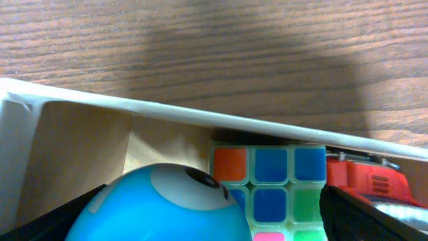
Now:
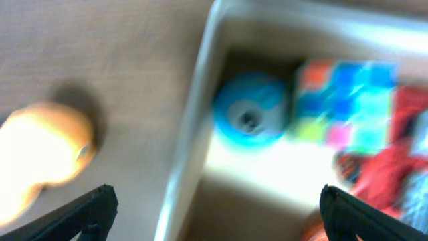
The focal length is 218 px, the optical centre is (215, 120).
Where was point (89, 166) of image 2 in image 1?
out of view
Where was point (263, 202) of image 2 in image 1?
out of view
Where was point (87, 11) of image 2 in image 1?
out of view
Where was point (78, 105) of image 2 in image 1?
out of view
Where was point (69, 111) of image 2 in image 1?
out of view
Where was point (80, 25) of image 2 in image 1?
out of view
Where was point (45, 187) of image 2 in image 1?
out of view
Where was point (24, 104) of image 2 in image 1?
out of view
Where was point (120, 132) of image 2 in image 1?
out of view
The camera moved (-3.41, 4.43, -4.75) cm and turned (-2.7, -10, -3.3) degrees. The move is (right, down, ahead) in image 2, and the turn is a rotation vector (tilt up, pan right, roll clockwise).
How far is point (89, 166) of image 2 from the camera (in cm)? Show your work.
Same point in image 1: out of view, so can't triangulate
Depth by eye ≈ 22.6 cm
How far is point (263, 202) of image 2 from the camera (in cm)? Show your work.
Same point in image 1: out of view, so can't triangulate
Depth by eye ≈ 20.7 cm
